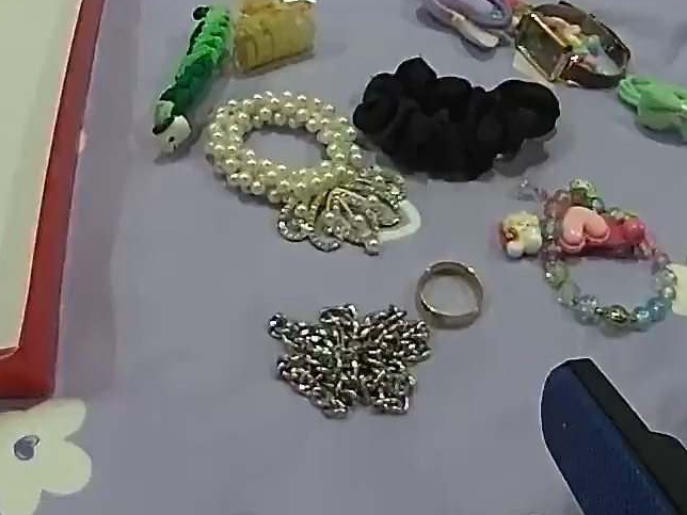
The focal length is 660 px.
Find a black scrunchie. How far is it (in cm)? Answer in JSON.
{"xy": [453, 114], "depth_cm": 27.6}
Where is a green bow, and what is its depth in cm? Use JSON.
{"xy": [670, 106], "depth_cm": 26.7}
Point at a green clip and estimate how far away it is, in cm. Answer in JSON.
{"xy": [196, 71], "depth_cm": 27.4}
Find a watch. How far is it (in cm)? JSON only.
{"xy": [569, 39], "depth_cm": 30.3}
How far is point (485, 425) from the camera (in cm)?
18.2
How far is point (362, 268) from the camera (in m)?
0.230
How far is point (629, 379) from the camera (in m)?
0.185
